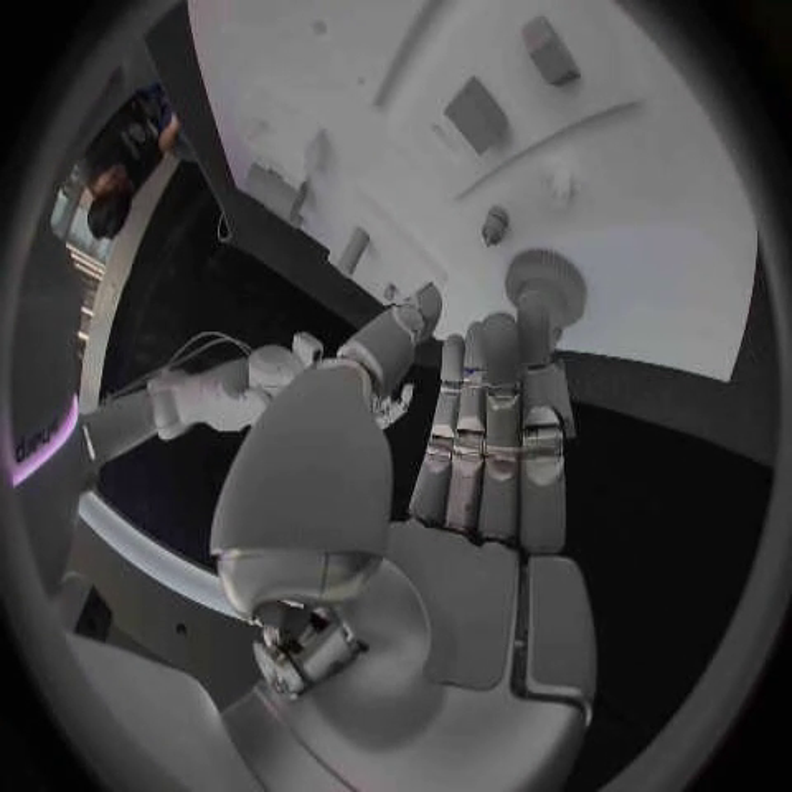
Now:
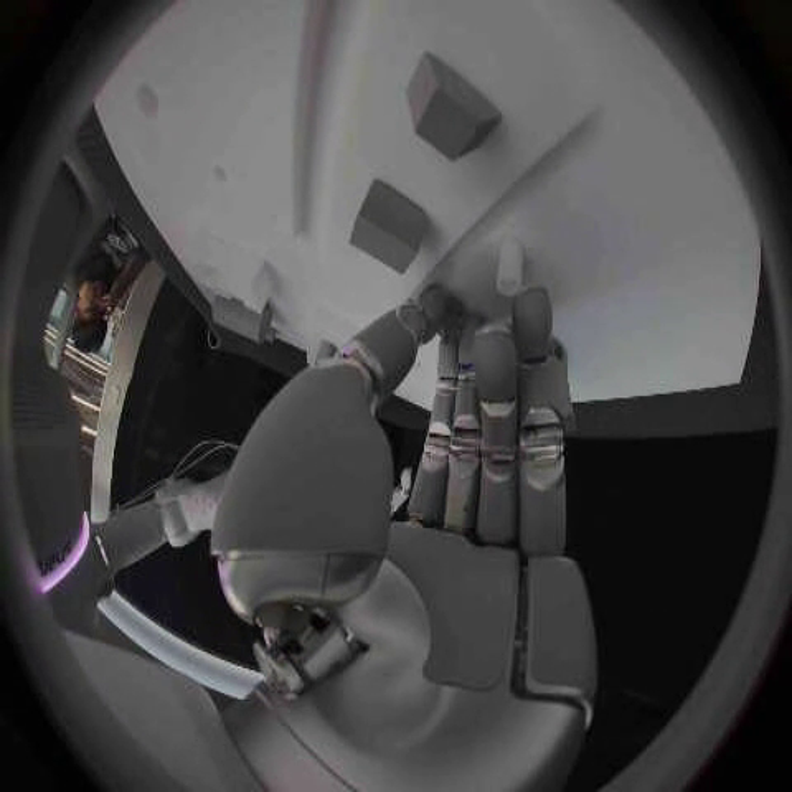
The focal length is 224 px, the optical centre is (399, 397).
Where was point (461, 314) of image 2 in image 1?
[503, 227]
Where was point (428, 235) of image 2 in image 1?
[501, 138]
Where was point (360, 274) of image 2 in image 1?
[423, 160]
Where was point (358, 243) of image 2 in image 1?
[453, 115]
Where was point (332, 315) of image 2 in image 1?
[375, 202]
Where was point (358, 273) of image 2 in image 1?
[422, 158]
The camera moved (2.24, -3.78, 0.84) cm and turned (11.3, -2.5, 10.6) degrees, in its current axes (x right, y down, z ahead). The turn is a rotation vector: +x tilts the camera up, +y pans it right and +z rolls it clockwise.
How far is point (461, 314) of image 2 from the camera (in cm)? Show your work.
Match in image 1: (503, 227)
Lens distortion: too large to triangulate
Depth ≈ 12.9 cm
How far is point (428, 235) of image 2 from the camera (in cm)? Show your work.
Match in image 1: (501, 138)
Lens distortion: too large to triangulate
Depth ≈ 7.9 cm
